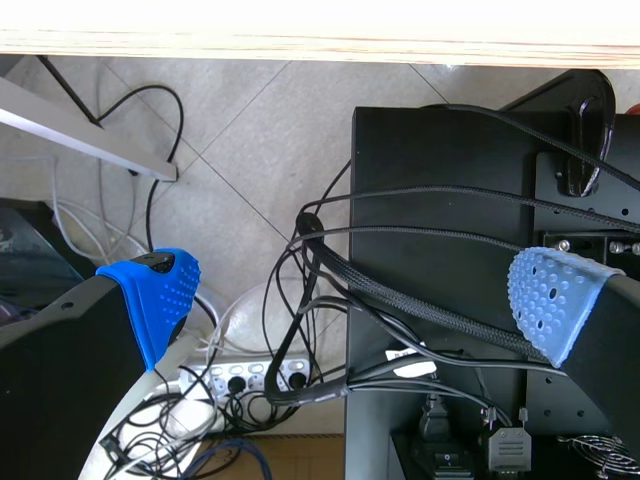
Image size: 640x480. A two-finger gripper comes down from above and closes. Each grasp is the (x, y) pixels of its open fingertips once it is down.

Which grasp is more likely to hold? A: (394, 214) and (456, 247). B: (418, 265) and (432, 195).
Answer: B

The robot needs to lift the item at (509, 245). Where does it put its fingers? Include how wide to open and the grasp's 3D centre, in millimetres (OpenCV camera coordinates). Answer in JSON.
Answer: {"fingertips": [[418, 248], [421, 212]], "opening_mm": 27, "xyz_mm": [73, -13, 296]}

